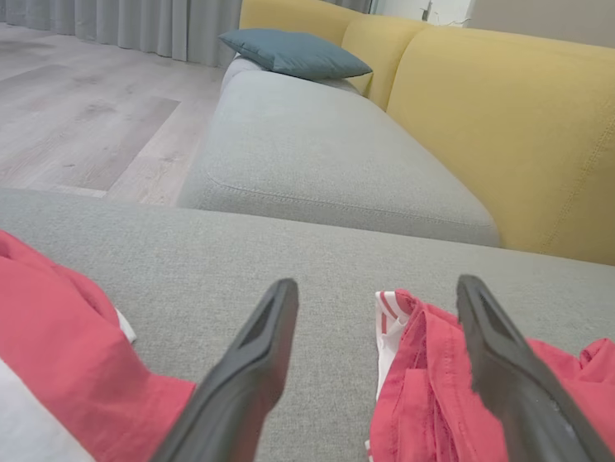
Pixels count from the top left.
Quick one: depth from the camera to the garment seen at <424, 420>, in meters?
0.193 m
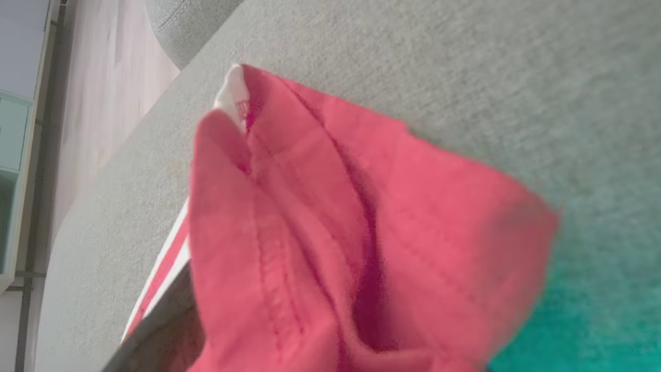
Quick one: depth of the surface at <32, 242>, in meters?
1.894 m
